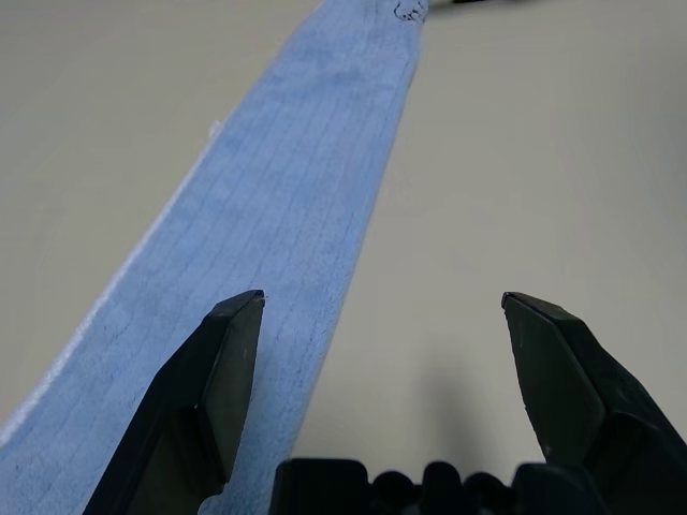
What's the depth to the towel at pixel column 289, row 214?
(A) 1.010 m
(B) 0.493 m
(C) 0.240 m
Answer:
C
What's the depth to the spot at column 588, row 65?
(A) 0.142 m
(B) 0.295 m
(C) 0.068 m
Answer:
B
What's the depth to the spot at column 585, row 295?
(A) 0.194 m
(B) 0.107 m
Answer:
A
What's the depth to the spot at column 193, row 31?
(A) 0.405 m
(B) 0.776 m
(C) 1.487 m
Answer:
A
